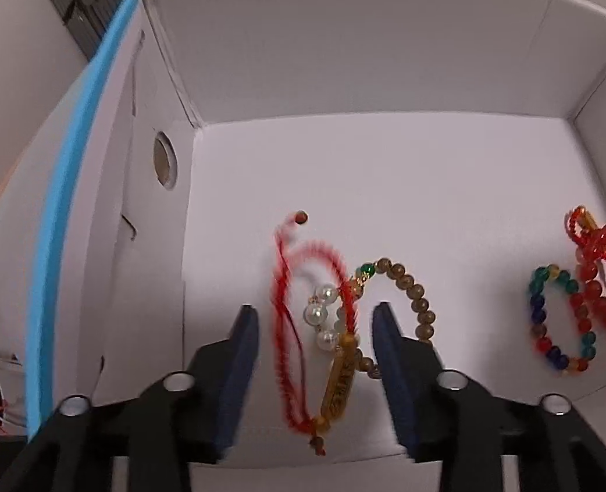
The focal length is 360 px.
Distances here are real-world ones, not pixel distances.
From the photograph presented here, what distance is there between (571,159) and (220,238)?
27.8cm

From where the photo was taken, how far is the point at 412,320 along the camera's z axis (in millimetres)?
189

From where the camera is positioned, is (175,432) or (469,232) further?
(469,232)

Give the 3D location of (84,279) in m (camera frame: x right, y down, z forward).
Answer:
(-0.071, 0.011, 0.100)

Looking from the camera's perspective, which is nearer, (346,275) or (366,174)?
(346,275)

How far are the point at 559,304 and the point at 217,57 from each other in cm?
26.4

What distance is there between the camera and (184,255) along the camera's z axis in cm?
20.9

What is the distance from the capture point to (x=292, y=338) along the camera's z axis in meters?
0.190

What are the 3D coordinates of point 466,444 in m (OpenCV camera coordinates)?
(0.032, 0.040, 0.058)

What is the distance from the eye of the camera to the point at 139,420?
0.065 m

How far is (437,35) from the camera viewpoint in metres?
0.178

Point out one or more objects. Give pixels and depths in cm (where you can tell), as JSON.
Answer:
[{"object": "white cardboard box", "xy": [375, 41], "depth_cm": 18.4}, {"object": "brown bead bracelet", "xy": [414, 295]}, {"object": "gold plate", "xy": [338, 385], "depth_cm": 17.9}, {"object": "multicoloured bead bracelet", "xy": [559, 320]}]

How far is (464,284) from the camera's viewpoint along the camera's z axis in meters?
0.197

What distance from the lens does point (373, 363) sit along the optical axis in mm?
182

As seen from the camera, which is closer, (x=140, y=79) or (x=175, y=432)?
(x=175, y=432)

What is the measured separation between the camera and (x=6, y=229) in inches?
9.90

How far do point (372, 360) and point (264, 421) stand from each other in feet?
0.217

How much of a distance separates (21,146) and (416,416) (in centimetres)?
80.1
